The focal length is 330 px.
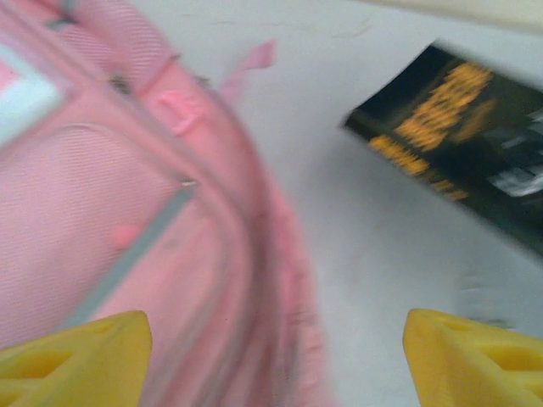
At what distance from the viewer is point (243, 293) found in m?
0.248

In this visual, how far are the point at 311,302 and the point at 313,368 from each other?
0.049 metres

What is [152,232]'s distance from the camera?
250mm

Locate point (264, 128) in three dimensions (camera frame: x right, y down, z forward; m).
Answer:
(-0.007, -0.071, 0.316)

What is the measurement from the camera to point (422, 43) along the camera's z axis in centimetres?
43.1

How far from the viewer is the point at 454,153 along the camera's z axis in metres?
0.222

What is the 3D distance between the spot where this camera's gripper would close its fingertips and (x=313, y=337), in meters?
0.182

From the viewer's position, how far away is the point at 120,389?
0.257ft

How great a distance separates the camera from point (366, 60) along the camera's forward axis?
0.388m

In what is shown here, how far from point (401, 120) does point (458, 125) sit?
0.132 ft

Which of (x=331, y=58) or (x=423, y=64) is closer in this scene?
(x=423, y=64)

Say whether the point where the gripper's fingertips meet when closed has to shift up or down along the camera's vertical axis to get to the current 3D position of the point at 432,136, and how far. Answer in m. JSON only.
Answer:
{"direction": "up", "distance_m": 0.080}

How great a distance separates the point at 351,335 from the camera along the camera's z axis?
272mm

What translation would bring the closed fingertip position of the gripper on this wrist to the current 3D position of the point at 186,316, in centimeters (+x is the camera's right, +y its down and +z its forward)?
(-6.3, 4.6, 14.4)

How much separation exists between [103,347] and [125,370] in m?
0.013

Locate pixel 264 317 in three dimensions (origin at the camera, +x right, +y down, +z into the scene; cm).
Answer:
(-0.6, 8.5, 24.6)

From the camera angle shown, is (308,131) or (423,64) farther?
(308,131)

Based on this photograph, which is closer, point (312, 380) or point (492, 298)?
point (312, 380)

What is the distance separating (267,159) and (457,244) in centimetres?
21.1

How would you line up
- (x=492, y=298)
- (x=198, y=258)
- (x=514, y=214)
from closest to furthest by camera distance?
(x=514, y=214), (x=198, y=258), (x=492, y=298)

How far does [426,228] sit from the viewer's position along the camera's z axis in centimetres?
33.2

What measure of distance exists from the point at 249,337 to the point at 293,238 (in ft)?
0.278

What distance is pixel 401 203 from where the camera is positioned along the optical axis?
0.334 meters

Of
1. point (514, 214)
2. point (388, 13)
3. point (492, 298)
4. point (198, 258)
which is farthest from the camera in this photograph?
point (388, 13)

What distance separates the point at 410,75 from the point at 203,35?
0.674ft

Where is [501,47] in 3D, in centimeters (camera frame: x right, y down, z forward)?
(33.4, -22.8, 48.1)

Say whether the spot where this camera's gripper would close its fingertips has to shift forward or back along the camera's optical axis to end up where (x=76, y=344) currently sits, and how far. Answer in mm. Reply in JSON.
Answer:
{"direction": "back", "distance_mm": 21}
